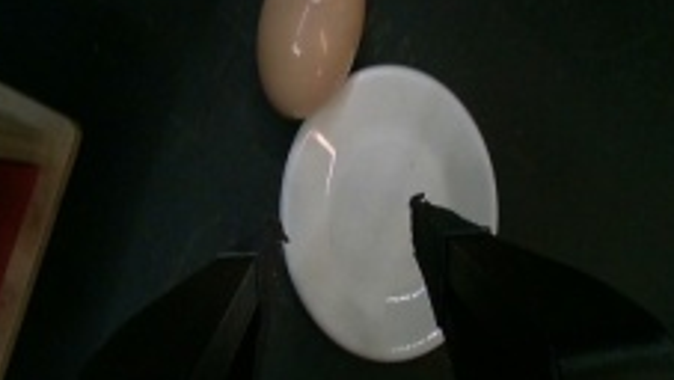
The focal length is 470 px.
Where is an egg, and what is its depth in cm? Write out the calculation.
Position in the image: (313, 19)
Edge pixels: (263, 15), (361, 39)
Apparent span = sqrt((361 - 263)^2 + (39 - 15)^2) = 101 px
Physical span ≈ 4.3 cm
Distance = focal length * physical span / apparent span = 470 * 4.3 / 101 = 20.0 cm
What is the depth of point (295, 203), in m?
0.214
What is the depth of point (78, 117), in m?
0.219
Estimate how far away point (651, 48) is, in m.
0.254
